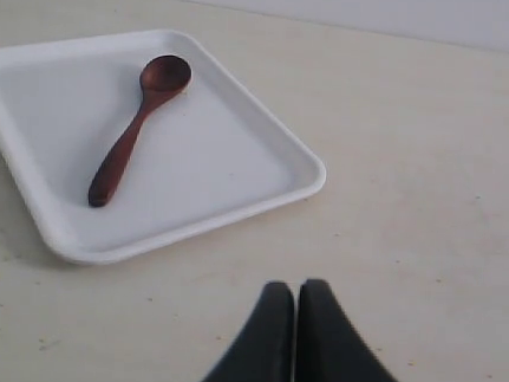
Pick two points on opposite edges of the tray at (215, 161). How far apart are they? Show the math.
True size ≈ 20.1 cm
Edge pixels: (11, 170), (247, 90)
Apparent size = sqrt((247 - 11)^2 + (170 - 90)^2) = 249 px
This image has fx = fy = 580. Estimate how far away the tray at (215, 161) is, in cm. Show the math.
Distance from the camera = focal length * true size / apparent size = 580 * 20.1 / 249 = 46.8 cm
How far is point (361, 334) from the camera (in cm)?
33.0
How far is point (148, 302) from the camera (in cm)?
32.4
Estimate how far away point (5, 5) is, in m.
0.58
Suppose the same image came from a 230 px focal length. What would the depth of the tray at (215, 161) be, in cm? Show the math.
Distance from the camera = focal length * true size / apparent size = 230 * 20.1 / 249 = 18.6 cm
